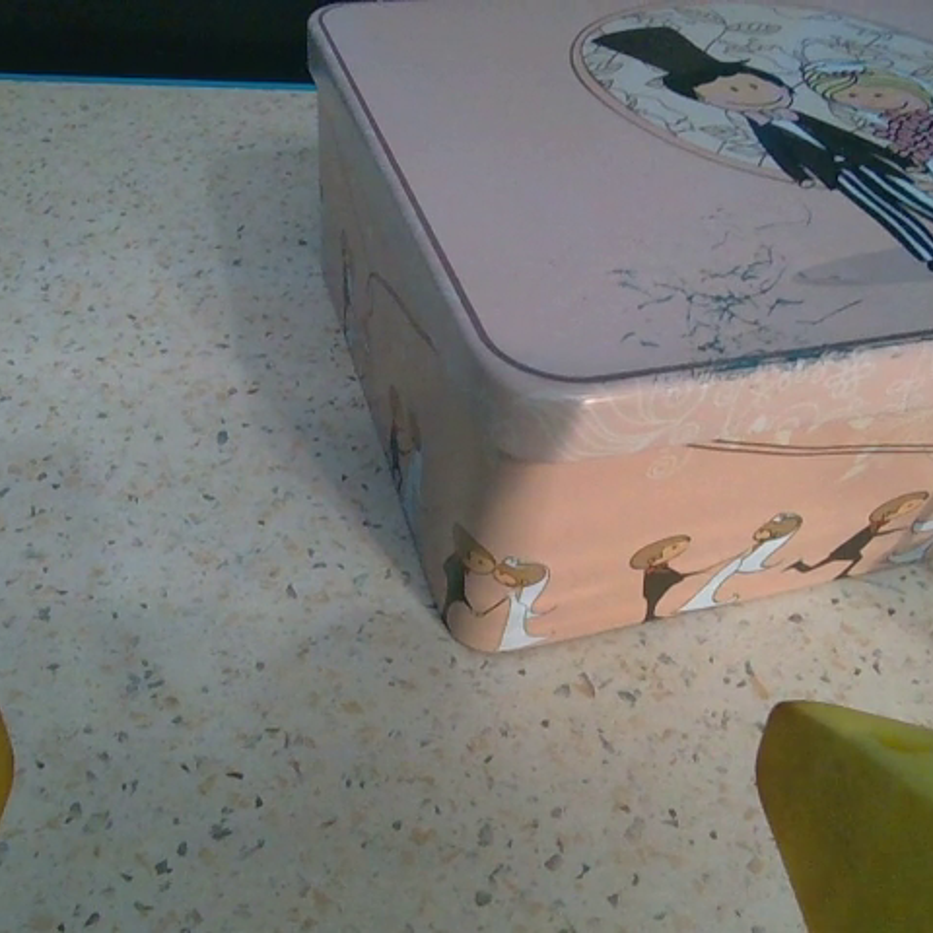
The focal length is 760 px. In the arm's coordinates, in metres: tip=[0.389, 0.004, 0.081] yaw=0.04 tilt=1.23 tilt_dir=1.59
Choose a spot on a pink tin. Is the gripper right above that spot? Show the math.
Pink tin: pixel (656, 257)
Going straight down, the gripper lands at: (363, 896)
Offset right in the image ≈ 0.050 m
Offset up in the image ≈ 0.086 m
Image right, in the arm's axes = (cos(yaw), sin(yaw)) = (cos(0.04), sin(0.04)) = (0.999, 0.040)
Image up, in the arm's axes = (-sin(yaw), cos(yaw)) = (-0.040, 0.999)
Move = offset right * image right + offset up * image up = 0.050 * (0.999, 0.040) + 0.086 * (-0.040, 0.999) = (0.047, 0.088) m
Target = tip + move = (0.389, 0.004) + (0.047, 0.088) = (0.436, 0.092) m
Distance to move = sqrt(0.047^2 + 0.088^2) = 0.100 m
Lined up (within 0.02 m)? 0.100 >= 0.02, so no
